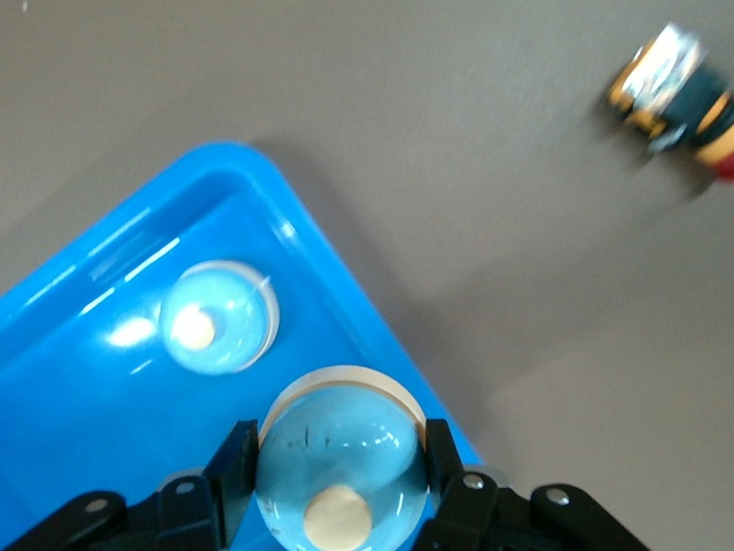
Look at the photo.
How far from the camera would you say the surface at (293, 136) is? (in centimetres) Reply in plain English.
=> It's about 25.2cm away.
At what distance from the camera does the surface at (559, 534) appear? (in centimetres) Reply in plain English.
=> It's about 9.5cm away.
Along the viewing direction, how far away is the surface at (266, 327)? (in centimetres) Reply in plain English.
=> The depth is 24.2cm.
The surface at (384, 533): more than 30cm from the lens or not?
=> Nope.
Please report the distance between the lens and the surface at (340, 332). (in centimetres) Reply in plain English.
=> I'd say 26.1cm.
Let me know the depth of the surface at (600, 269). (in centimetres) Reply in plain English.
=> Maybe 24.8cm.
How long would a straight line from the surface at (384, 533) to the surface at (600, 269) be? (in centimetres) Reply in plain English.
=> Roughly 19.0cm in a straight line.
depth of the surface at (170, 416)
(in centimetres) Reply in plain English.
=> The surface at (170, 416) sits about 27.4cm away.
